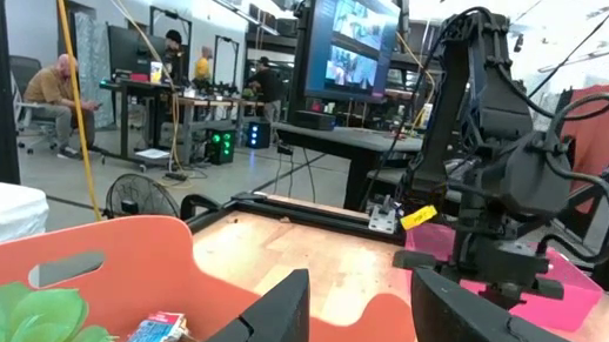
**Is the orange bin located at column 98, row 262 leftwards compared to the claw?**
yes

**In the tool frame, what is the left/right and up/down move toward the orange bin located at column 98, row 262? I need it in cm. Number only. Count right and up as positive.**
(-21.6, -10.5)

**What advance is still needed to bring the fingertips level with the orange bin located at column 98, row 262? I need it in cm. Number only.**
21.2

